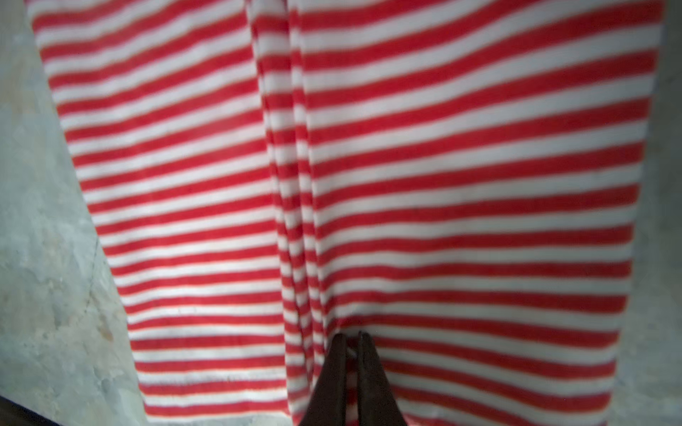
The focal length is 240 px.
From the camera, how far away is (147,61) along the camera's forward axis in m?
0.09

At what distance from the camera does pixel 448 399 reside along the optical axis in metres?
0.09

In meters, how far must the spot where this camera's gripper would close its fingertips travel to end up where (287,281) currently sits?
0.03

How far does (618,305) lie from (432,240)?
0.06m

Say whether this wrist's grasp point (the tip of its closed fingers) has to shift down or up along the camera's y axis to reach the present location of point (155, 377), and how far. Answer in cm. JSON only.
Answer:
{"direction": "down", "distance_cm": 3.0}

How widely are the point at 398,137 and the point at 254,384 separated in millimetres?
124

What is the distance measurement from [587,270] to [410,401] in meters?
0.08

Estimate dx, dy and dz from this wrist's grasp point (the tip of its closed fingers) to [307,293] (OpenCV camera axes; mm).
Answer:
(-16, -19, 3)

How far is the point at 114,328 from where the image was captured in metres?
0.14

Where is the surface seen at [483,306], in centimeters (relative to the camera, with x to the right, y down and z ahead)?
(4.9, 3.1, 8.4)

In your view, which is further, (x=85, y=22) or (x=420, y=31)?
(x=85, y=22)

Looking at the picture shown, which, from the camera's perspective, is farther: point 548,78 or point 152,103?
point 152,103

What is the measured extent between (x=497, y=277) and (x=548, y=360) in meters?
0.03

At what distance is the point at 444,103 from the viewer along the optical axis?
75mm

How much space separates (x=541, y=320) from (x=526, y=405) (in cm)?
3.1

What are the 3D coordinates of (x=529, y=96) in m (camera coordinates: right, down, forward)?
(0.054, -0.031, 0.069)

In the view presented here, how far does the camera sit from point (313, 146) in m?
0.09

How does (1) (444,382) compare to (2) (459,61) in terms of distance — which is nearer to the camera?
(2) (459,61)

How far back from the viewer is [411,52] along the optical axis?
2.86 inches

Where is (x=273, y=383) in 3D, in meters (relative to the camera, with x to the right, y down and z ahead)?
(-0.034, 0.076, 0.113)

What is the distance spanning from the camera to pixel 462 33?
0.07 meters

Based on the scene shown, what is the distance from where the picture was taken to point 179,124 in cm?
9.1

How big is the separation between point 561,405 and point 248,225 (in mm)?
128

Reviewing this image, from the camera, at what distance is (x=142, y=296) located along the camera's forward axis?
0.11 m

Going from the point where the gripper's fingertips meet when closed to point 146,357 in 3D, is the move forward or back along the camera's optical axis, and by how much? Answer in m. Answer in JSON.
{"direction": "forward", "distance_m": 0.027}
